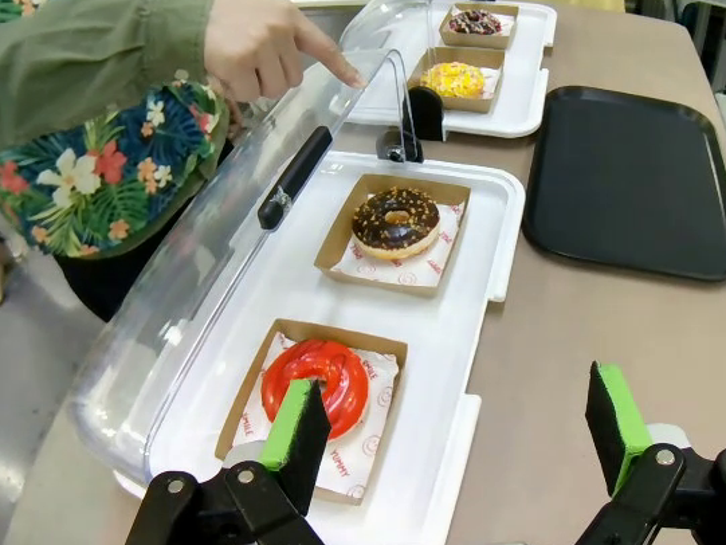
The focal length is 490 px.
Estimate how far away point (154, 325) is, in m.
0.27
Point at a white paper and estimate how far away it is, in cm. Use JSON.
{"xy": [352, 454], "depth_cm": 37.2}
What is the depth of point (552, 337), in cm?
43.8
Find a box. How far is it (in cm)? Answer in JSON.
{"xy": [372, 183], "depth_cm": 56.4}
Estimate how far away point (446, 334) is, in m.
0.45
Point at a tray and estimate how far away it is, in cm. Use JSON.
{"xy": [408, 505], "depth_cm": 34.1}
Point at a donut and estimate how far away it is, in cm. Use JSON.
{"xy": [396, 223], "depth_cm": 50.9}
